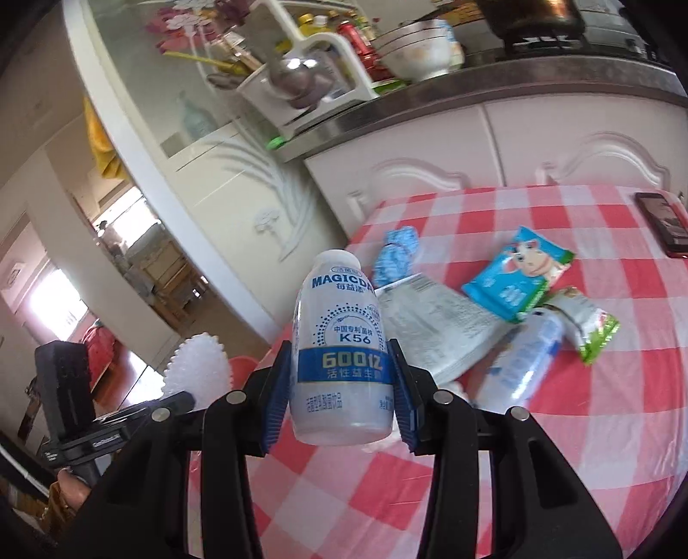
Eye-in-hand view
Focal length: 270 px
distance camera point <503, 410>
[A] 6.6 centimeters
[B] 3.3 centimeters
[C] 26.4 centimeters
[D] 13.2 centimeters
D
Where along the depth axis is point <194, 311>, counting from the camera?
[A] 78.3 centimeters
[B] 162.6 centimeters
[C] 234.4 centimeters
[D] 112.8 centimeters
C
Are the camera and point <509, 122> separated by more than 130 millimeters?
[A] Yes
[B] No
A
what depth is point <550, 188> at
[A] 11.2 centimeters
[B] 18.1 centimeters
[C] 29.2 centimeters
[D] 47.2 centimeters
C
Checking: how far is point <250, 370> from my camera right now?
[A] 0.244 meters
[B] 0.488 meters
B
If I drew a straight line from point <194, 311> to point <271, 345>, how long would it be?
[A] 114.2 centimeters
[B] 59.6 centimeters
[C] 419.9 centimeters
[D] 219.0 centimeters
D
